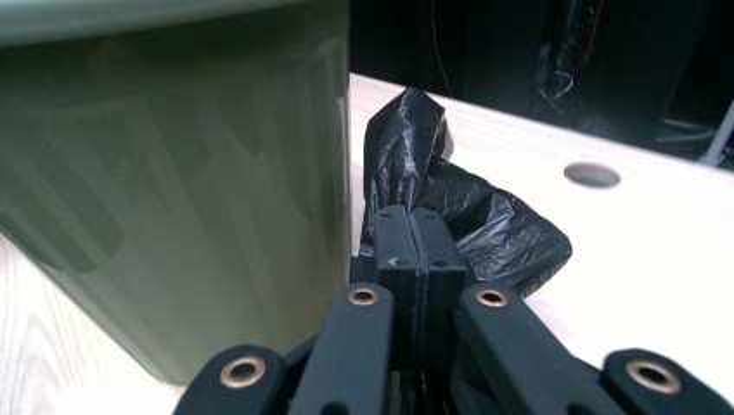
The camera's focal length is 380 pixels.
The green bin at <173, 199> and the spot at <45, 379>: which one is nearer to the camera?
the green bin at <173, 199>
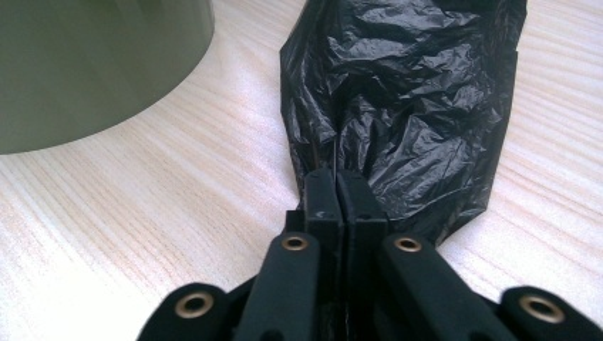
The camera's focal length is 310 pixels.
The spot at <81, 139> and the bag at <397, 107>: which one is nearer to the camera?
the bag at <397, 107>
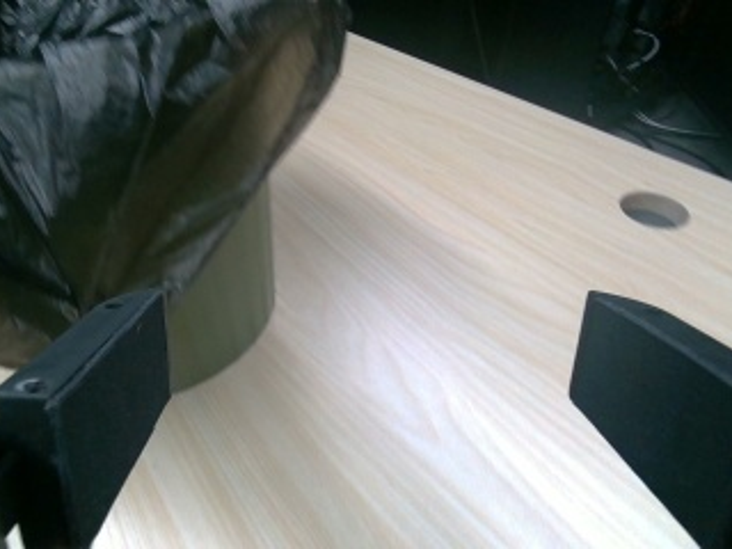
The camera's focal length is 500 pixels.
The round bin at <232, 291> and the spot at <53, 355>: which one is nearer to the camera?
the spot at <53, 355>
